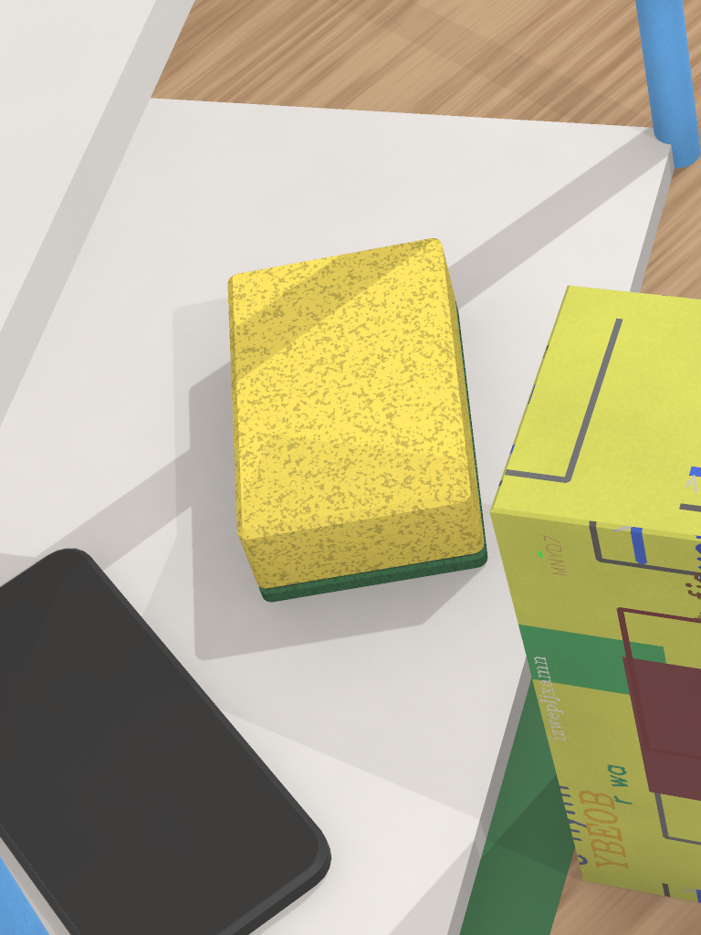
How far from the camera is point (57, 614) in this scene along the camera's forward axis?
71.3 centimetres

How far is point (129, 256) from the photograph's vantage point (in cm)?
81.0

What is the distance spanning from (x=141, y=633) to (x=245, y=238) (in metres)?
0.162

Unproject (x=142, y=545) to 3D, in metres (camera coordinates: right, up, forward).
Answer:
(-0.062, -0.023, 0.733)

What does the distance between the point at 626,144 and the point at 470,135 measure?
0.053 meters

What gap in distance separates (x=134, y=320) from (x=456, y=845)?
0.228 m

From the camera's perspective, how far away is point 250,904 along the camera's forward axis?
2.102 ft

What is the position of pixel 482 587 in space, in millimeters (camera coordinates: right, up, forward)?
(38, -34, 699)

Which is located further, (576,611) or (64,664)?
(64,664)

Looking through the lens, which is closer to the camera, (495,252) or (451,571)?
(451,571)

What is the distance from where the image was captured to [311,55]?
34.28 inches

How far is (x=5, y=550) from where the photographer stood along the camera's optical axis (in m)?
0.743

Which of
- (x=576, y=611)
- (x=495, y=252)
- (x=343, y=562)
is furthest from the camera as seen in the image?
(x=495, y=252)

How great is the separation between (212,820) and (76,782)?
0.043 metres

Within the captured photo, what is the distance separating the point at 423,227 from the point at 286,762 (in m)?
0.202

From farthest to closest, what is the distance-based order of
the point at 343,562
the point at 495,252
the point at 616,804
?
the point at 495,252 → the point at 343,562 → the point at 616,804

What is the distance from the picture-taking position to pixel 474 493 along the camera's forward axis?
693mm

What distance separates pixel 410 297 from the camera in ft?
2.385

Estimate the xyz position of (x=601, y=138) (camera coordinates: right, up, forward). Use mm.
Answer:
(83, 108, 801)

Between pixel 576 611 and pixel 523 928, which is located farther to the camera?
pixel 523 928

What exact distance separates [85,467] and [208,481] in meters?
0.042

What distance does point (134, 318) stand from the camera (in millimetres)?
792

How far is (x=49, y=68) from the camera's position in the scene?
397 mm
